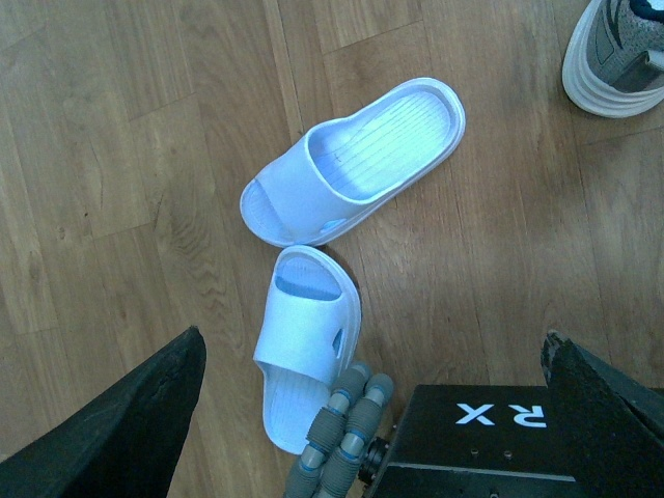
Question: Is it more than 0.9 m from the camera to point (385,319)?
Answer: nope

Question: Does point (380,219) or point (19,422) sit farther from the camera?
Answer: point (19,422)

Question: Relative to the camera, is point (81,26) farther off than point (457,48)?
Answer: yep

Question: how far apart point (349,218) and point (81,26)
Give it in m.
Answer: 0.456 m

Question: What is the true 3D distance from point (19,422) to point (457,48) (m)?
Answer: 0.859 m

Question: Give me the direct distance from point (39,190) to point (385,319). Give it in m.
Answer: 0.539 m

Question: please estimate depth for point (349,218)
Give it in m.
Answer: 0.401 m

